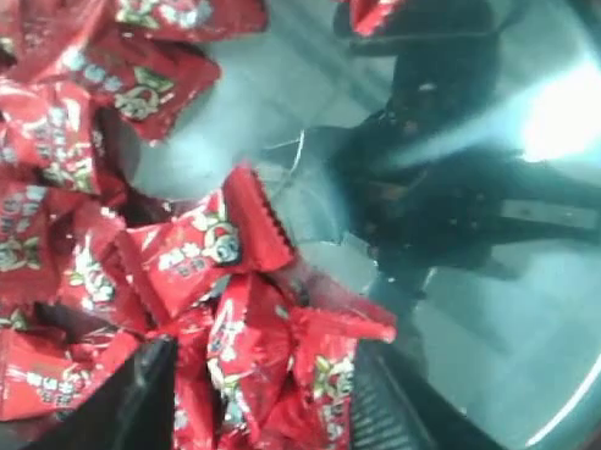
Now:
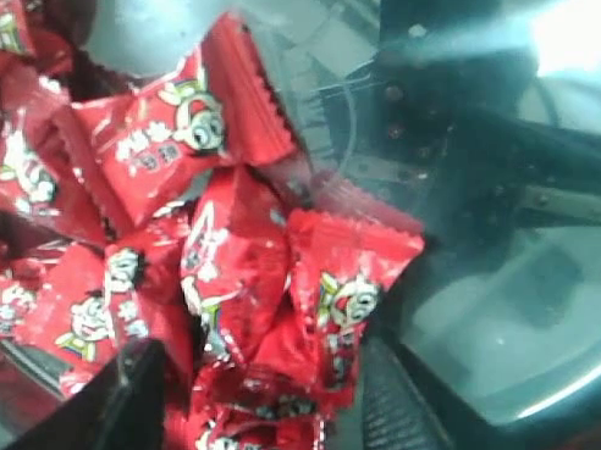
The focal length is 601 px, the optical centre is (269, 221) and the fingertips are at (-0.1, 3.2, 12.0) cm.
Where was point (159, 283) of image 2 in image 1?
[188, 362]
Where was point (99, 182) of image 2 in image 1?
[145, 285]
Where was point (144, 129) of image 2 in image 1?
[180, 248]
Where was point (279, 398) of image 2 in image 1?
out of view
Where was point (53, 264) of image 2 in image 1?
[104, 347]
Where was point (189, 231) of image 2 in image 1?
[213, 321]
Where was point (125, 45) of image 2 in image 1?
[165, 183]
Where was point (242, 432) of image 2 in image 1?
out of view
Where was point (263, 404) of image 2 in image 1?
out of view
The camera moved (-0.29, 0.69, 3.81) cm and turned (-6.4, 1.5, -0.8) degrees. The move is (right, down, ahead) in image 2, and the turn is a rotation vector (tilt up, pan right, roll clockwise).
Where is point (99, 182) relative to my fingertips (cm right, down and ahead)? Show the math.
Same point in image 1: (145, 285)
Lens distortion: small
Corrected for the turn = (145, 285) rotated by (6.4, -1.5, 0.8) degrees = (129, 216)
Parallax in y = 216 - 182 = 34 px
Pixels from centre = 216 - 221 = -5 px
Depth = (focal length * move down - pixels from centre * move ahead) / parallax = (601 * 0.69 - (-5) * 3.81) / 34 = (414.69 - (-19.05)) / 34 = 433.74 / 34 = 12.8 cm
Right of the camera = (x - centre x) * depth / focal length = (99 - 269) * 12.8 / 601 = -3.6 cm
Down from the camera = (y - centre y) * depth / focal length = (182 - 221) * 12.8 / 601 = -0.8 cm
Offset = (right, down, depth) - fingertips = (-3.6, -0.8, 12.8) - (-0.1, 3.2, 12.0) = (-3.5, -4.0, 0.8) cm
Between the fingers? no
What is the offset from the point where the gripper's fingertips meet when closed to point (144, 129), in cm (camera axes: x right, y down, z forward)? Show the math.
Same point in image 1: (180, 248)
Lens distortion: small
Corrected for the turn = (180, 248) rotated by (6.4, -1.5, 0.8) degrees = (164, 179)
Parallax in y = 179 - 129 = 50 px
Pixels from centre = 179 - 221 = -42 px
Depth = (focal length * move down - pixels from centre * move ahead) / parallax = (601 * 0.69 - (-42) * 3.81) / 50 = (414.69 - (-160.02)) / 50 = 574.71 / 50 = 11.5 cm
Right of the camera = (x - centre x) * depth / focal length = (144 - 269) * 11.5 / 601 = -2.4 cm
Down from the camera = (y - centre y) * depth / focal length = (129 - 221) * 11.5 / 601 = -1.8 cm
Offset = (right, down, depth) - fingertips = (-2.4, -1.8, 11.5) - (-0.1, 3.2, 12.0) = (-2.3, -5.0, -0.5) cm
Between the fingers? no
